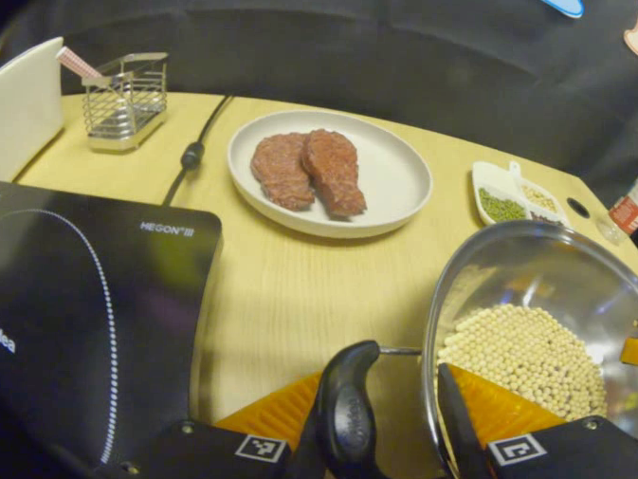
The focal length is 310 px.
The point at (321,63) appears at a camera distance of thirty-five centimetres.
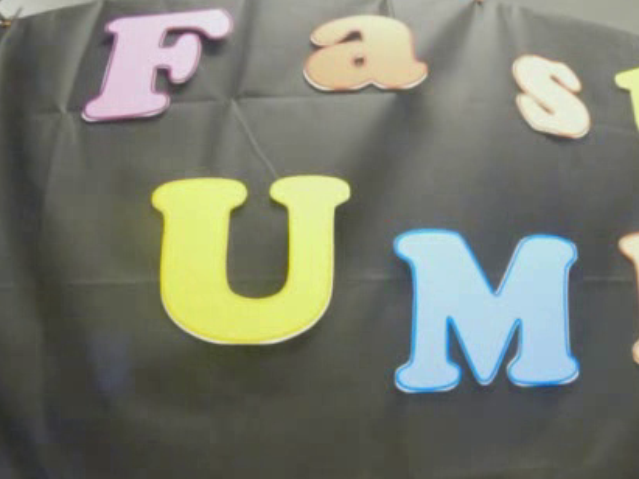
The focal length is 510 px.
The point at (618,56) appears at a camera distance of ninety-seven centimetres.
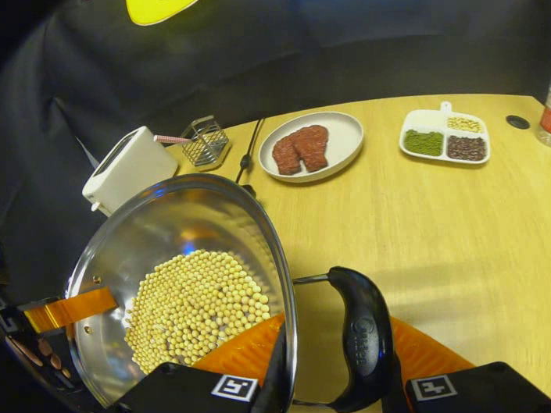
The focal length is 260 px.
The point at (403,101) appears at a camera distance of forty-eight centimetres.
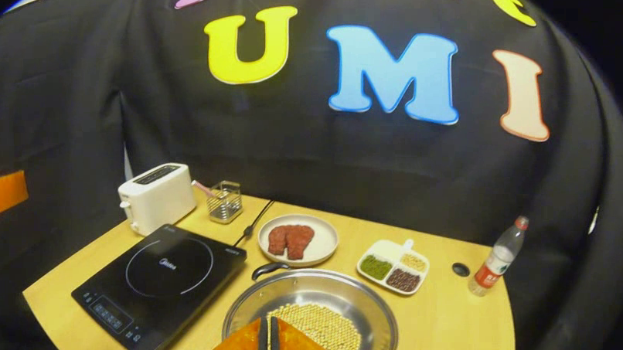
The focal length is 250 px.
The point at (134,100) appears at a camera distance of seventy-six centimetres.
